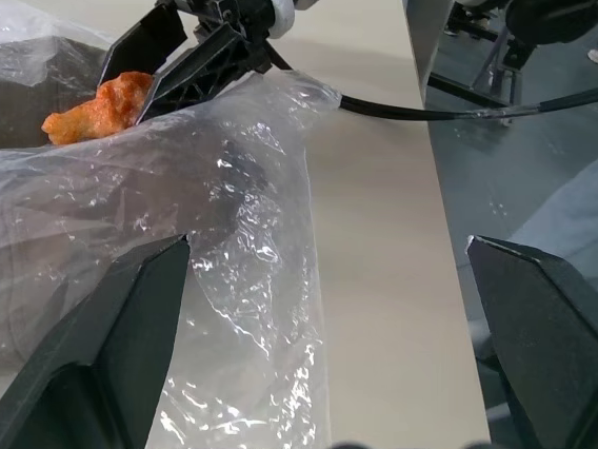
Could you estimate how much farther the point at [534, 24] is from the camera than the point at [591, 406], in millimetres? Leave out the unit.
172
In this picture, how far from the camera is the point at [582, 27], in millimetres? Leave out the unit.
231
Depth estimate for the point at [467, 391], please. Give it in millimetres. Leave out the unit.
173
